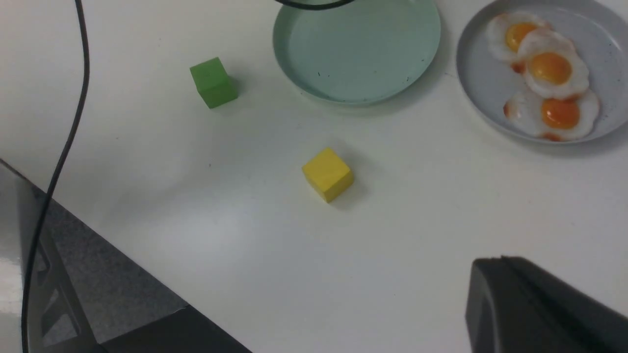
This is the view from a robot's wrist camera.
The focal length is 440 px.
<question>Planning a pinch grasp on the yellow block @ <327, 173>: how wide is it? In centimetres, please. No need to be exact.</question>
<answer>Around 4 centimetres across.</answer>
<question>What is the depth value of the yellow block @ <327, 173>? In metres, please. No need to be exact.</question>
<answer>That's 0.43 metres.</answer>
